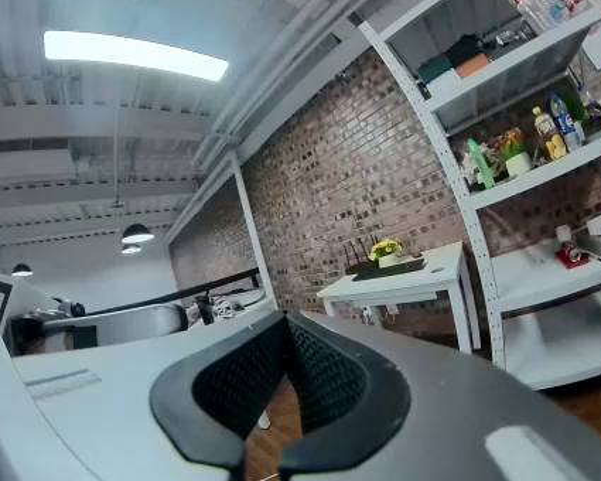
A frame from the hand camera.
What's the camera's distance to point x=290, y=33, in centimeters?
Approximately 115.3 cm
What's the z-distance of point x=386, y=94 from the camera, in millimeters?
Approximately 1308 mm
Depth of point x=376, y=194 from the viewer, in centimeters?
Approximately 157.1 cm
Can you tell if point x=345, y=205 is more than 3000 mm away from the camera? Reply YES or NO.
NO
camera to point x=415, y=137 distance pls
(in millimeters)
Approximately 1275 mm
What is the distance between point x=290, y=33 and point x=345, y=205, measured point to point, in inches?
Approximately 57.7 in
